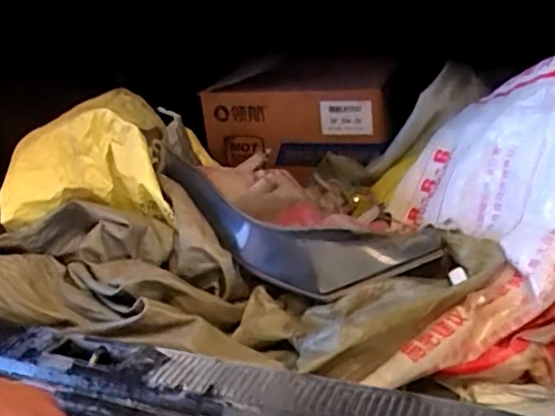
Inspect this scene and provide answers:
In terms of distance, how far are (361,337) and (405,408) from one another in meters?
0.174

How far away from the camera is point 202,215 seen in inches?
31.73

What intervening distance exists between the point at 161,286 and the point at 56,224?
8.41 inches

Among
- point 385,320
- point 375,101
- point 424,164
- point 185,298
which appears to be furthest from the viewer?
point 375,101

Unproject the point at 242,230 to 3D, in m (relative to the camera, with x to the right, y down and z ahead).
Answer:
(-0.045, 0.029, 0.775)

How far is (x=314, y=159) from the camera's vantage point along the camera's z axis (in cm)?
113.3

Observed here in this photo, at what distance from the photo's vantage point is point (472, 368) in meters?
0.623

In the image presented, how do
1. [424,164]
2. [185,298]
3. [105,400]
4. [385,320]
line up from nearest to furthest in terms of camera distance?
[105,400] → [385,320] → [185,298] → [424,164]

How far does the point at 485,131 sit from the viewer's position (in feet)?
2.702

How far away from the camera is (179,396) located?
18.22 inches

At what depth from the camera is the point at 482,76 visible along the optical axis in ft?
3.205

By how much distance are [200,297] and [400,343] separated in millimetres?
242

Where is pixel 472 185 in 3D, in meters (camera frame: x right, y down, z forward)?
(0.259, -0.029, 0.803)

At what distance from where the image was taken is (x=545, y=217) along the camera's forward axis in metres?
0.675

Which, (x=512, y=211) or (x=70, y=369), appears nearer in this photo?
(x=70, y=369)

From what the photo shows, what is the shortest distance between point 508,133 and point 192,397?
0.533 m

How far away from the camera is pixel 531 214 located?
69.2 cm

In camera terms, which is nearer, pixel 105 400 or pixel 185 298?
pixel 105 400

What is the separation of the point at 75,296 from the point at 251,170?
0.303 m

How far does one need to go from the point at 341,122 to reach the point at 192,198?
377 mm

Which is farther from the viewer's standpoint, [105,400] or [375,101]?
[375,101]

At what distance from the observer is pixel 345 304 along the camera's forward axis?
0.705 meters

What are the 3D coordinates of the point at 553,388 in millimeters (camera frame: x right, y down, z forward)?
(282, 185, 618)
